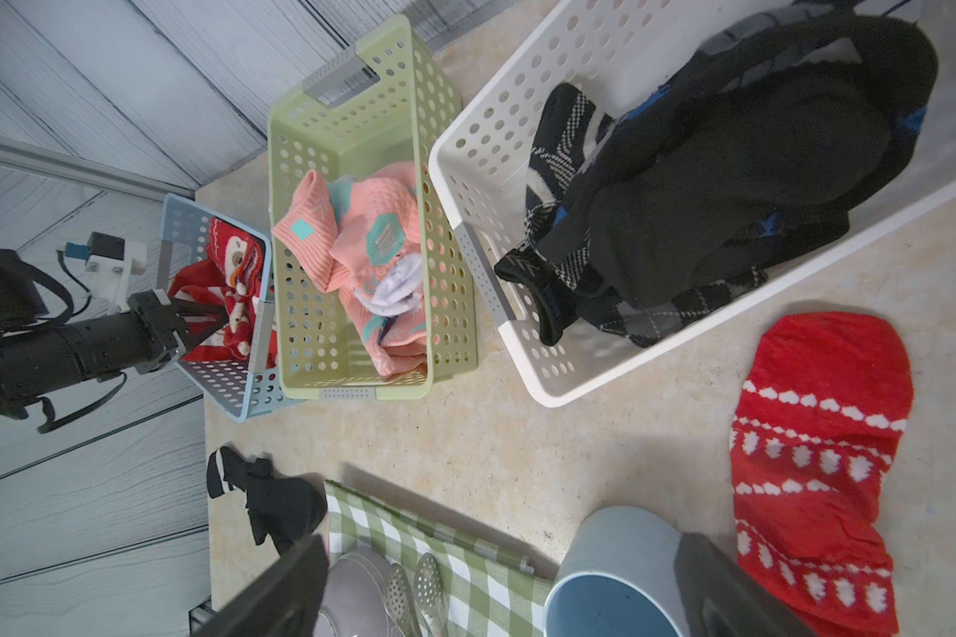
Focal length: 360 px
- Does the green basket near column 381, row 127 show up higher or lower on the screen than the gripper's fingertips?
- higher
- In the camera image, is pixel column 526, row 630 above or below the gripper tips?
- below
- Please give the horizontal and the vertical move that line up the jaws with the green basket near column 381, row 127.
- left 14.4 cm, then up 10.6 cm
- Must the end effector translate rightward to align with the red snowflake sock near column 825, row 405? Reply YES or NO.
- YES
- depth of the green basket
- 40.7 cm
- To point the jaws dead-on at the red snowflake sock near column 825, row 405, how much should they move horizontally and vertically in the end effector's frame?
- right 20.2 cm, then down 4.8 cm
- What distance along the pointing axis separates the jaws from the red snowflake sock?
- 12.4 cm
